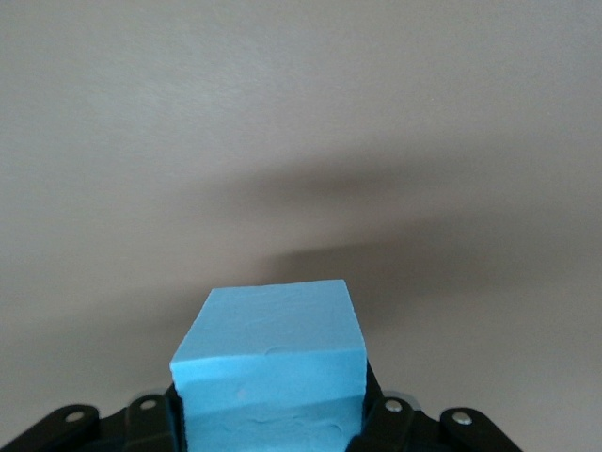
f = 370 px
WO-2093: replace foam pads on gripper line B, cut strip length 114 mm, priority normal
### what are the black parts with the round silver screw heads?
gripper fingers

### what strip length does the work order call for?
The work order calls for a strip length of 114 mm.

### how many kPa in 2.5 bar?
250 kPa

### From where this photo was taken, how far away is pixel (255,153) in millimeters?
239 mm

### Which of pixel (14,315) and the blue block at (268,325) is at the greater distance from the camera?
pixel (14,315)

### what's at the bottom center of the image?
It's a light blue block with a slightly rough surface.

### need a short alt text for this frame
A blue block held between black gripper fingers in front of a plain grey surface.

### Would you say pixel (403,63) or pixel (134,375) is farther from the camera?
pixel (134,375)

